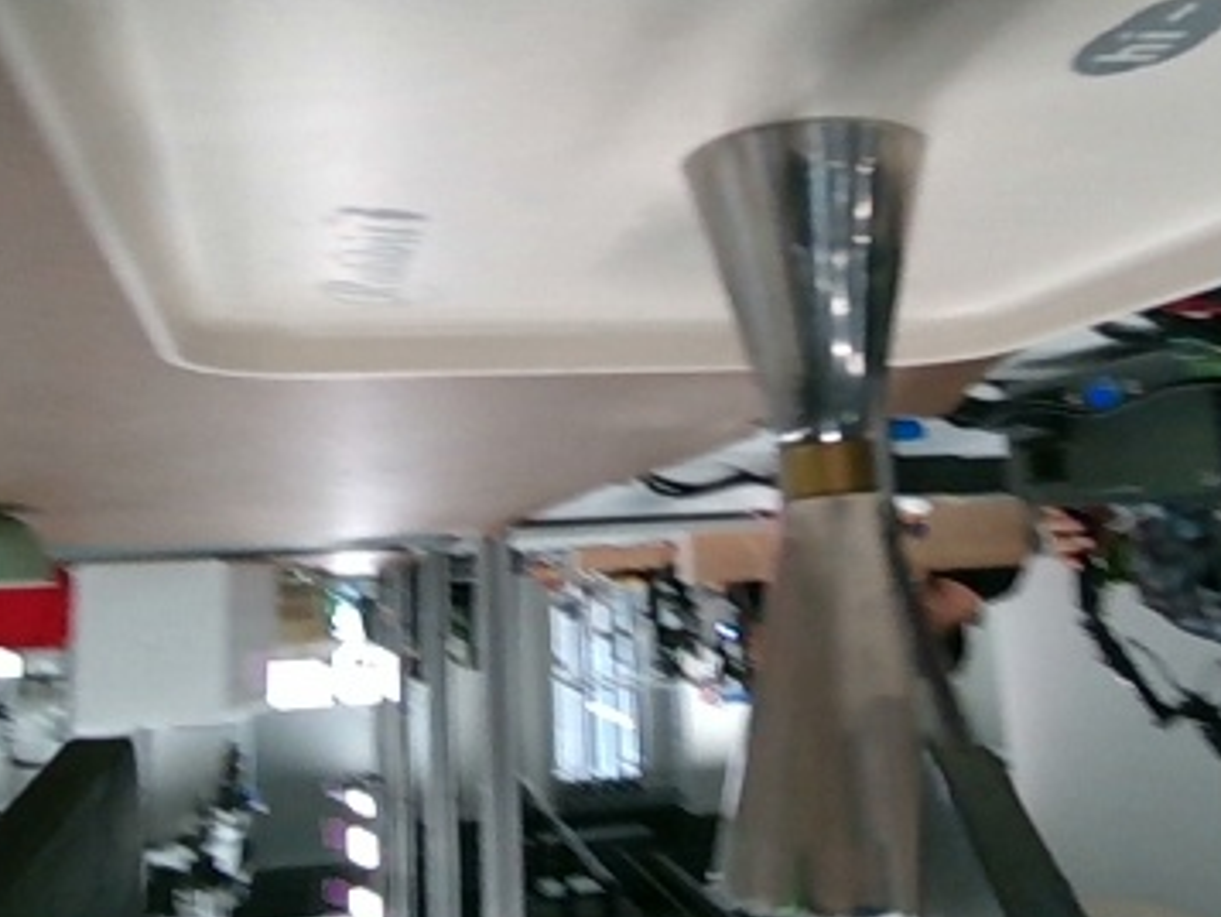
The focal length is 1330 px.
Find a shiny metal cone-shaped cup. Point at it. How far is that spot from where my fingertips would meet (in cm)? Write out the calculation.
Where the fingertips would meet: pixel (529, 820), depth ~ 16.4 cm
Shiny metal cone-shaped cup: pixel (802, 200), depth ~ 21.0 cm
Ahead = object depth - fingertip depth = 21.0 - 16.4 = 4.6 cm
Right of the fingertips ~ 4.0 cm
Down from the fingertips ~ -8.1 cm
Straight-line distance = sqrt(ahead**2 + right**2 + down**2) = sqrt(4.6**2 + 4.0**2 + (-8.1)**2) = 10.1 cm
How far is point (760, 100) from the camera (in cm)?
19.5
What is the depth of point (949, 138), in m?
0.21
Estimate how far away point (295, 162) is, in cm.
20.9
